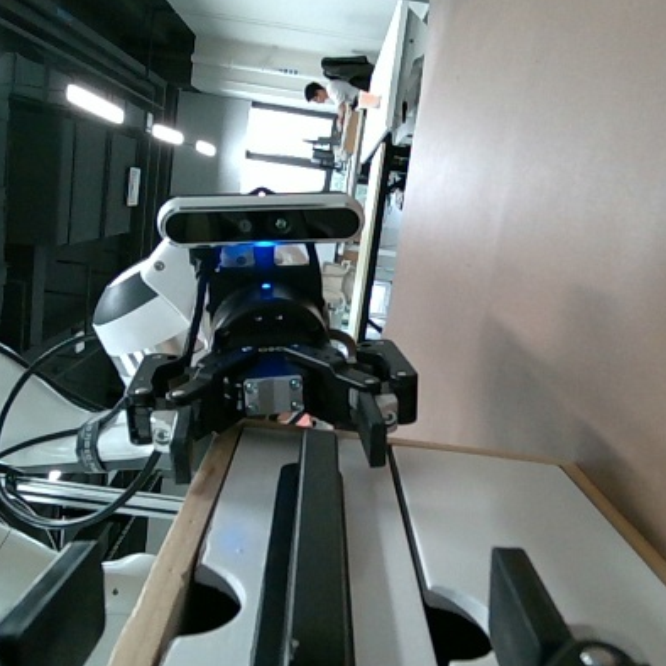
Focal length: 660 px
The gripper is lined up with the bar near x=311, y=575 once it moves 0.1 in to the right and 0.3 in down.
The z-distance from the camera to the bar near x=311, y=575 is 6.8 in.
